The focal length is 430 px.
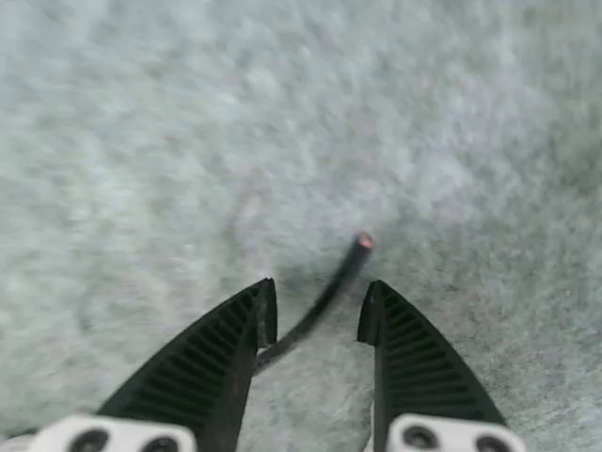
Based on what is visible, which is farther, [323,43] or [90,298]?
[90,298]

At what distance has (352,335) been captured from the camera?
0.15 metres

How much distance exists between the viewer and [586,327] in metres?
0.15

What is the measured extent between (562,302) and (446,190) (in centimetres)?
6.2

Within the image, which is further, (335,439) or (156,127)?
(335,439)

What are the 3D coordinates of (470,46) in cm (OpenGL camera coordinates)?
(4.6, 4.6, -11.2)

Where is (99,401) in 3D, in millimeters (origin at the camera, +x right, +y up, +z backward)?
(-70, -64, -151)

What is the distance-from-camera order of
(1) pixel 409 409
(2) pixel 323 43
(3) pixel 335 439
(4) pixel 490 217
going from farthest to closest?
1. (3) pixel 335 439
2. (4) pixel 490 217
3. (2) pixel 323 43
4. (1) pixel 409 409

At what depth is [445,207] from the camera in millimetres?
129

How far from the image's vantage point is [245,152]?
0.12 metres

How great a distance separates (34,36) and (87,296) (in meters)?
0.07

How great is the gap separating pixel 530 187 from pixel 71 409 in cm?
17.0

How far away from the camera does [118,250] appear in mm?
128

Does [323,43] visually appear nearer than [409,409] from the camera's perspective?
No

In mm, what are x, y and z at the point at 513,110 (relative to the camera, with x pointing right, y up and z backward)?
(60, 31, -119)

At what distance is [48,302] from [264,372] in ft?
0.24

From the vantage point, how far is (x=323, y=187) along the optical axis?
0.12 m

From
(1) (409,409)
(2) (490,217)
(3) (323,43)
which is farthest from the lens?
(2) (490,217)

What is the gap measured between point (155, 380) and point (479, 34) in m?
0.11

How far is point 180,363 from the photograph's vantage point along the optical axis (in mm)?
94

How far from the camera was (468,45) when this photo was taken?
0.368ft

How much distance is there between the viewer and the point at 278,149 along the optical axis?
0.12 meters
